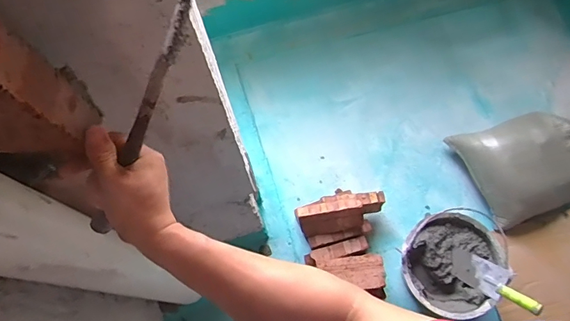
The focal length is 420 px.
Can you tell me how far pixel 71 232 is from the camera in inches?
23.73

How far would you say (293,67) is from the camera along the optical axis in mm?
1820

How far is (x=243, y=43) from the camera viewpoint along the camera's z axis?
1761mm

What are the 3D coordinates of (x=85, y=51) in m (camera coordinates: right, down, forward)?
(-0.204, -0.112, 0.443)

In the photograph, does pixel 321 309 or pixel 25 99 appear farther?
pixel 321 309

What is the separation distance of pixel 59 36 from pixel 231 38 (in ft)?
4.526

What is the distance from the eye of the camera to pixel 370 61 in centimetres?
183.4

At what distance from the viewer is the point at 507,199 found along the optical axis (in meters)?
1.574

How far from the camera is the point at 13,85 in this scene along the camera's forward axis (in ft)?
1.026

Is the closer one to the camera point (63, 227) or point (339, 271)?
point (63, 227)

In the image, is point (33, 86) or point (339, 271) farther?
point (339, 271)

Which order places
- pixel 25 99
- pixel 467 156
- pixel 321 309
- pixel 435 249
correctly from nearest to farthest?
1. pixel 25 99
2. pixel 321 309
3. pixel 435 249
4. pixel 467 156

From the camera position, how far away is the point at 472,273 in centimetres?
128.5

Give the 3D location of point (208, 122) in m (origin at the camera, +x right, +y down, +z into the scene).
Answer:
(-0.117, -0.059, 0.661)

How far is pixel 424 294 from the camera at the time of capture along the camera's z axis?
4.228 feet

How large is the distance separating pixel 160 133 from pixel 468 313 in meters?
1.069

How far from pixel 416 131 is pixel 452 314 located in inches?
28.70

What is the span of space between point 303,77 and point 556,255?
1.154 m

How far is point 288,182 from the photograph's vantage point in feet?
5.396

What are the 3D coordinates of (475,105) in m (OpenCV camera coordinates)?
(0.797, -0.230, 1.717)

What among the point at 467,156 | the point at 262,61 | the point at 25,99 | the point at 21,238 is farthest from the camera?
the point at 262,61

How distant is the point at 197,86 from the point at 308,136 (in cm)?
115.2

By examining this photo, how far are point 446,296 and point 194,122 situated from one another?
1.024 meters
